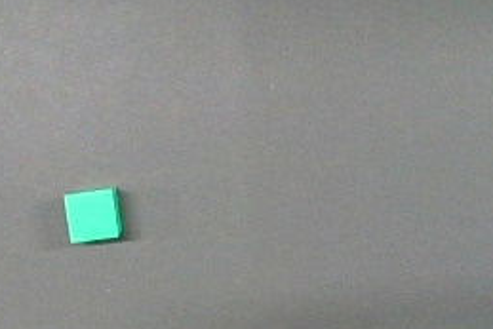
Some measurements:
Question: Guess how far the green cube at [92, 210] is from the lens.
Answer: Looks like 52.9 centimeters.

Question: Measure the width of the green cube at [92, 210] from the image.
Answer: My estimate is 3.8 centimeters.

